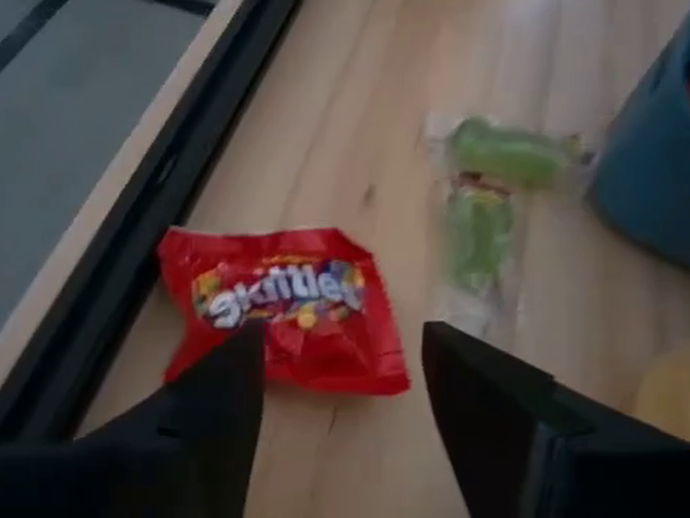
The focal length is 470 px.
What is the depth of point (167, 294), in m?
0.17
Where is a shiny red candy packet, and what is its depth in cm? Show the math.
Pixel: (293, 279)
Edges: (181, 310), (389, 311)
Size in the image = √((389 - 181)² + (311 - 310)²) = 208 px
True size ≈ 6.9 cm
Distance = focal length × true size / size in the image = 470 × 6.9 / 208 = 15.6 cm
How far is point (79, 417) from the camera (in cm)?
14.6
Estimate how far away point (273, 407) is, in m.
0.15
